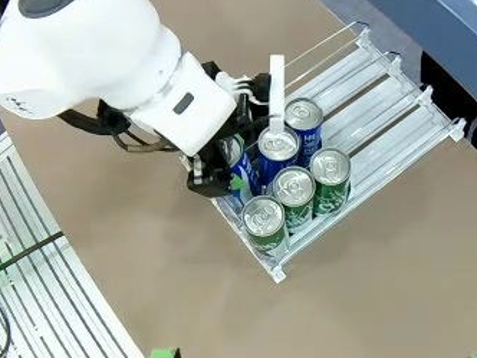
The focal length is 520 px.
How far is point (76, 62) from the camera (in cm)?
35.7
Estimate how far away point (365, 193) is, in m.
0.768
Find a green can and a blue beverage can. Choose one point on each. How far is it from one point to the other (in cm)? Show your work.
Green can: at (293, 183), depth ~ 62.8 cm
Blue beverage can: at (278, 147), depth ~ 64.3 cm
Offset in the image plane ~ 5.1 cm
Depth offset = 64.3 - 62.8 = 1.5 cm
Distance = sqrt(offset in the image plane**2 + depth offset**2) = sqrt(5.1**2 + 1.5**2) = 5.3 cm
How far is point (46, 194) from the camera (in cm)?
77.8
